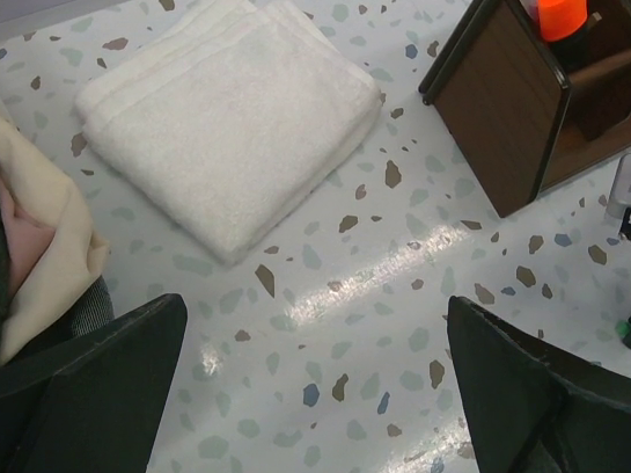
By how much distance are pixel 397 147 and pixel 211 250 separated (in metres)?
0.178

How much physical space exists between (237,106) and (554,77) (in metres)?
0.223

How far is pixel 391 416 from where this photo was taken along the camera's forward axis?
32.8cm

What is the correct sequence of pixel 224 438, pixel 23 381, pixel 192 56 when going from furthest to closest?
1. pixel 192 56
2. pixel 224 438
3. pixel 23 381

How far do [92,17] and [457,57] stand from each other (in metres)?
0.318

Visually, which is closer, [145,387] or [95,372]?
[95,372]

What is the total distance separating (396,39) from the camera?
0.419 meters

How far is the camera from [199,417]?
1.051 ft

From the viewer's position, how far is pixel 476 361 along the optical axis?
0.117 metres

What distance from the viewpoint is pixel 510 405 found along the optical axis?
0.095 metres

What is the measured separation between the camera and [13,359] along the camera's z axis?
0.651ft

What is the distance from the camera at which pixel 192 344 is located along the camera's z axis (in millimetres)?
333

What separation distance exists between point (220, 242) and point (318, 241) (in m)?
0.078

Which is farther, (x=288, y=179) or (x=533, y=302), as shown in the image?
(x=533, y=302)

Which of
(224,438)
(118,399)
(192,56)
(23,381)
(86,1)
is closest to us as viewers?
(23,381)

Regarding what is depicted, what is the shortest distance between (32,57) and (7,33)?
4.0 centimetres

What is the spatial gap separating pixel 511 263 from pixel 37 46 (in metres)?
0.440

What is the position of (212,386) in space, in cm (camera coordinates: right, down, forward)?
(-7.3, 10.7, 32.6)

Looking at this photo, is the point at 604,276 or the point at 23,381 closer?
the point at 23,381

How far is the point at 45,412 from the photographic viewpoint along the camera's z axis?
0.079m

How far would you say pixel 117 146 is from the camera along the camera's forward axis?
1.119ft

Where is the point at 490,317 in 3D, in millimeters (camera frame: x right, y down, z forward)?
(46, 21, 117)

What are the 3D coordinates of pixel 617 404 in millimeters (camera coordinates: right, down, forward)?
(44, 25, 64)
